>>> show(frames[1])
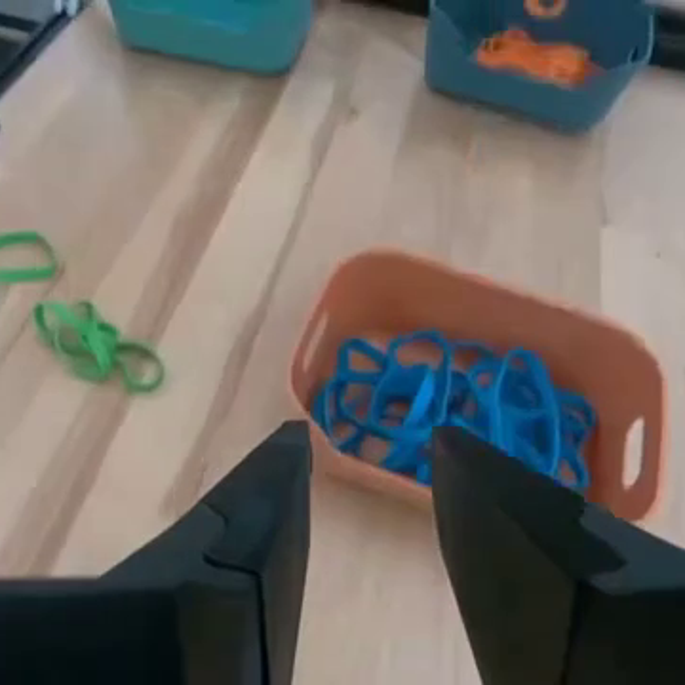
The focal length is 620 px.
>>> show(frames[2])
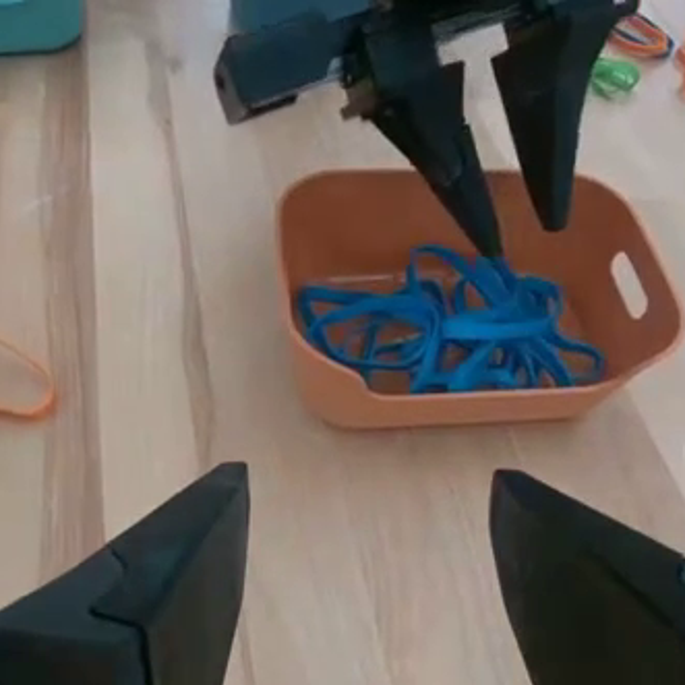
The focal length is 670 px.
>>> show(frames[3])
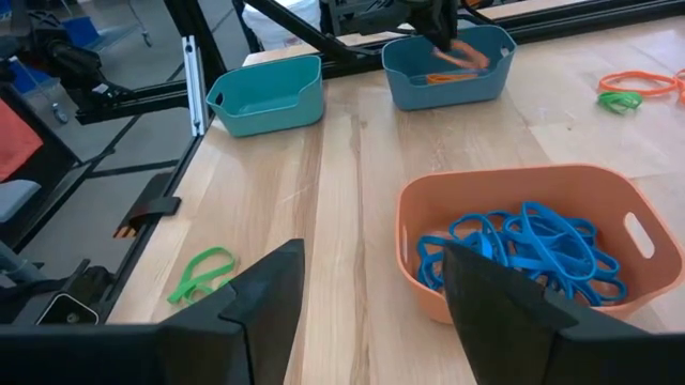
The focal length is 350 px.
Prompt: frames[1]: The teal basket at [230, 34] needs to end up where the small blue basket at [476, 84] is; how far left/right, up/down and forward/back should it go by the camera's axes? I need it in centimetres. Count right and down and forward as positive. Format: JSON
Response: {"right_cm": 17.7, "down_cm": 2.8, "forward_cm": 1.5}

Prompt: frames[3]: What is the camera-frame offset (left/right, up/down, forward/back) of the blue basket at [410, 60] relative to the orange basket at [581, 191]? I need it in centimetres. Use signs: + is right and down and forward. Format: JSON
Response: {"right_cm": -8.1, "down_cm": -18.3, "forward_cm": 22.8}

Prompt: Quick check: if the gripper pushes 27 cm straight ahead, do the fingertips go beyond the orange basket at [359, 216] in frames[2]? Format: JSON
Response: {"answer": true}

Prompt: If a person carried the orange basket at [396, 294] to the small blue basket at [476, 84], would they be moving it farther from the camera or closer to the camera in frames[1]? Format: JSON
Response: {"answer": "farther"}

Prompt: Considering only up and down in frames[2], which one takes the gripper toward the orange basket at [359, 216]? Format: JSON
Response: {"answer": "up"}

